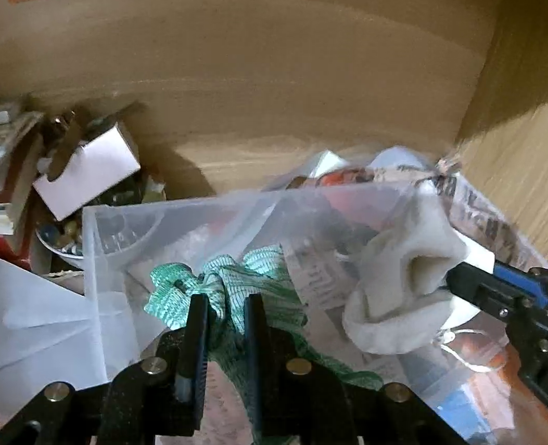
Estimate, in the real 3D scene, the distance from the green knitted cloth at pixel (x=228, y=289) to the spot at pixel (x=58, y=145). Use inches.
Roughly 5.4 inches.

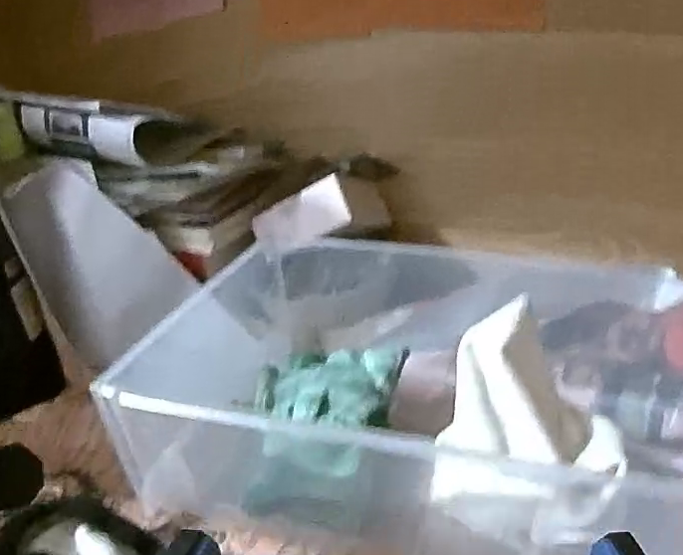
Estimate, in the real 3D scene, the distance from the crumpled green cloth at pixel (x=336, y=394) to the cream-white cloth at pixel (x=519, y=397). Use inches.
Roughly 3.9 inches.

